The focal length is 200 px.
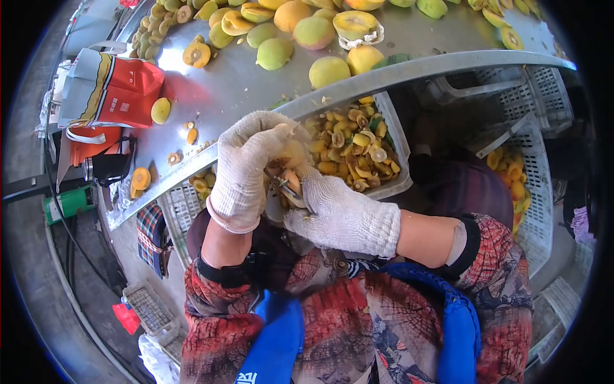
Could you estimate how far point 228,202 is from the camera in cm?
16.4

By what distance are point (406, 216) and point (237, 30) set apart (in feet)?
1.269

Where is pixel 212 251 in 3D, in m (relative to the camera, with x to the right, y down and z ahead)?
(-0.098, 0.066, 0.191)

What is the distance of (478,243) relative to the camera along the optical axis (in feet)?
0.442

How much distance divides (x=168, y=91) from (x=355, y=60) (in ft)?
1.461

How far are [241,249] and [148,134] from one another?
18.40 inches

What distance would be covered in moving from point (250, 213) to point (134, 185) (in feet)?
1.515

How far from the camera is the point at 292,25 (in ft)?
0.781

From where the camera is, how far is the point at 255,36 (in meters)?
0.260

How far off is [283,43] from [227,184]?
9.59 inches

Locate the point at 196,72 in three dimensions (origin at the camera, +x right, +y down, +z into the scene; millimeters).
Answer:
(-239, -265, 335)

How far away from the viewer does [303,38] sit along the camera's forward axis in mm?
228

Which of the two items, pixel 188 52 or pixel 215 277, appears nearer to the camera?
pixel 215 277

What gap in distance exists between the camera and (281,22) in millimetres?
243

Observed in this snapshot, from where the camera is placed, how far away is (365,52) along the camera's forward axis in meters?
0.213

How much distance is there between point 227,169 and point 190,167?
19.4 cm

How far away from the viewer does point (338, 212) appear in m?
0.175

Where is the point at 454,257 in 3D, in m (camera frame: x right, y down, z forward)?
(0.150, 0.066, 0.141)

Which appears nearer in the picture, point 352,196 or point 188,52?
point 352,196

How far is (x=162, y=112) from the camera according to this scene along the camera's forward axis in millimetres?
354
